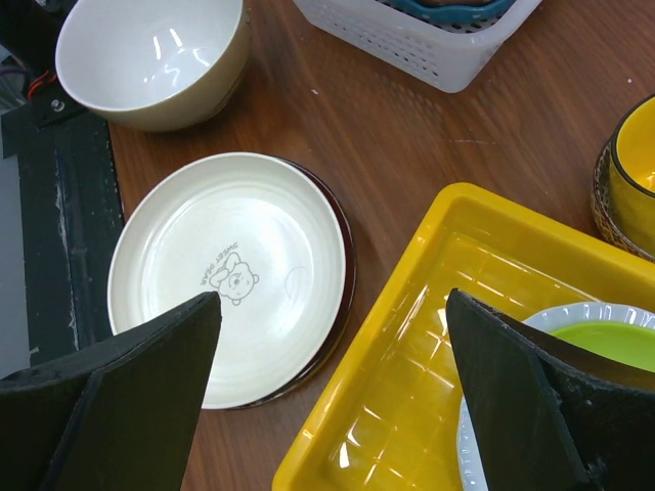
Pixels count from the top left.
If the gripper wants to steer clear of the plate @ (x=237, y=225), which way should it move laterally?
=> right
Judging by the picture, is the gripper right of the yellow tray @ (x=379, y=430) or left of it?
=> left
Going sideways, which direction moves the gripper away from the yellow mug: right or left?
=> left
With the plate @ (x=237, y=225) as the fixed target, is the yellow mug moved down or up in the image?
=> down
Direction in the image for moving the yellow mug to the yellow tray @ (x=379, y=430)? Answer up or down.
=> down
